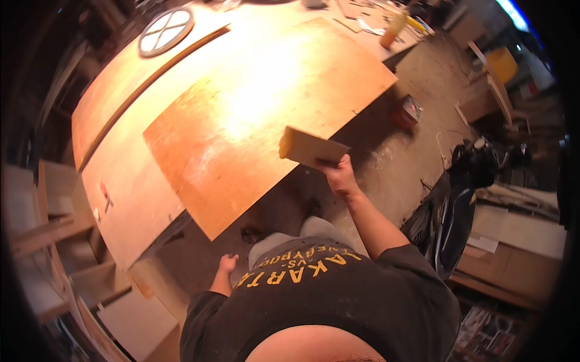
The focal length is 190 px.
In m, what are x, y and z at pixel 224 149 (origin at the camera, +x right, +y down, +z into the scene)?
(-0.241, -0.126, 0.677)

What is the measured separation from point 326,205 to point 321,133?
82.2 centimetres

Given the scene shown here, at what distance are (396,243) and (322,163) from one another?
257 mm

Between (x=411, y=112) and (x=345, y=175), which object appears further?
(x=411, y=112)

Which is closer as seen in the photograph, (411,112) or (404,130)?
(411,112)

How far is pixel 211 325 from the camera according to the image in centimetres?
21.9

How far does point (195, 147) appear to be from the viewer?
67.0cm

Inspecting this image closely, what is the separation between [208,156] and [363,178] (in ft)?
4.59

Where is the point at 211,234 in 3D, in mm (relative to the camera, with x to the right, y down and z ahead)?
(-292, 196, 648)

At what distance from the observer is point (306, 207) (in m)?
1.42

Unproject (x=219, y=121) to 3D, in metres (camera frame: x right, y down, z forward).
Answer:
(-0.279, -0.249, 0.693)

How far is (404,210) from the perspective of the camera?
155.8 cm

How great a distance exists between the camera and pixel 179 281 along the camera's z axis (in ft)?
4.55

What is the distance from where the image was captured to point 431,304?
0.15 meters

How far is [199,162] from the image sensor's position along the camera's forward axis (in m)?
0.66

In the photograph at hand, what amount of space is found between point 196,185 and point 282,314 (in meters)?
0.60

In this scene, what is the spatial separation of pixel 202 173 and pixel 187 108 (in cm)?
30.9

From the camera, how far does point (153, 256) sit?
1.28 m

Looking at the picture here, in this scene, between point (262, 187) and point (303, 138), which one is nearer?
point (303, 138)

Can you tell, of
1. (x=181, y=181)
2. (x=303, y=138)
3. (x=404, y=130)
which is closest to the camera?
(x=303, y=138)

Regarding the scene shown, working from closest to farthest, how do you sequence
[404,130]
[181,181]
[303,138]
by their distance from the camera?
1. [303,138]
2. [181,181]
3. [404,130]

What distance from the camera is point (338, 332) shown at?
0.15 m

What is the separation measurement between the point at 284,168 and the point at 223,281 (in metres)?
0.46
